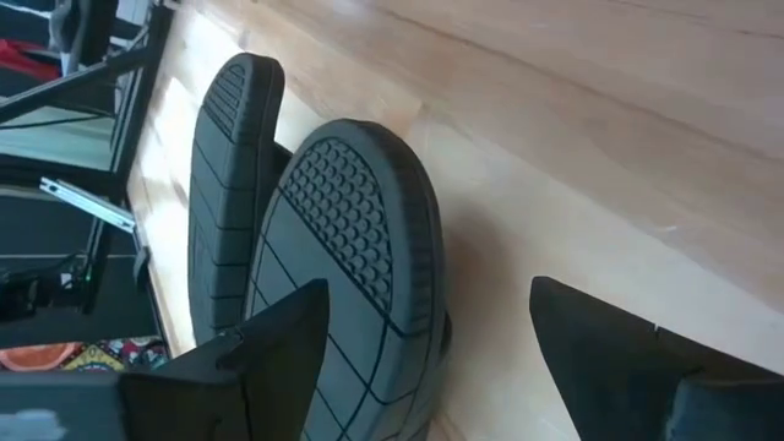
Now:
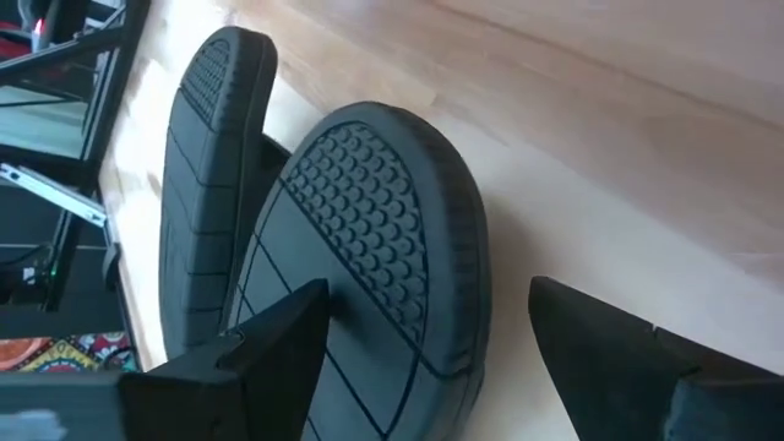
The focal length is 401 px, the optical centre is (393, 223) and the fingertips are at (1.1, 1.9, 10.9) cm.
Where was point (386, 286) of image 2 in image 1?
[361, 269]
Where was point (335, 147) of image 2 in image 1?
[319, 159]
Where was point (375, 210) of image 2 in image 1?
[351, 208]
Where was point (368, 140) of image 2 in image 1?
[343, 152]
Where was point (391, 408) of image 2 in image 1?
[370, 364]
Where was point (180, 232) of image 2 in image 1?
[207, 229]
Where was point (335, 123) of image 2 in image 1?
[318, 138]
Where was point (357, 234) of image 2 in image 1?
[338, 229]
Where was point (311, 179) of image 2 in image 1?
[302, 186]
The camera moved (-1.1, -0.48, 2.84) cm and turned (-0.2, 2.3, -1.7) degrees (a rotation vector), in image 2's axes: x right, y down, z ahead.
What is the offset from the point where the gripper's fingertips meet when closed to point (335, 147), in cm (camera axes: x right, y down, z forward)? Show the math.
Same point in image 1: (319, 159)
Lens distortion: small, but the point shifts too little to triangulate reliably
Estimated depth ≈ 12.0 cm
Right of the camera = (x - centre x) × depth / focal length = (335 - 393) × 12.0 / 401 = -1.7 cm
Down from the camera = (y - centre y) × depth / focal length = (147 - 223) × 12.0 / 401 = -2.3 cm
Offset = (right, down, depth) - fingertips = (-1.7, -2.3, 12.0) - (1.1, 1.9, 10.9) = (-2.8, -4.2, 1.1) cm
Between the fingers? no
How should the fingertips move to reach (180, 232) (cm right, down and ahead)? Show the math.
Same point in image 1: (207, 229)
Lens distortion: small
With the camera's turn undone = (207, 229) rotated by (0.2, -2.3, 1.7) degrees = (187, 222)
Shift in y = 222 - 232 = -10 px
Pixels from centre = 222 - 223 = -1 px
Depth = (focal length × move down - pixels from centre × move ahead) / shift = (401 × (-0.48) - (-1) × 2.84) / (-10) = (-192.48 - (-2.84)) / (-10) = -189.64 / (-10) = 19.0 cm
Right of the camera ≈ -10.3 cm
Down from the camera ≈ 0.4 cm
Offset = (right, down, depth) - fingertips = (-10.3, 0.4, 19.0) - (1.1, 1.9, 10.9) = (-11.4, -1.5, 8.1) cm
Between the fingers? no
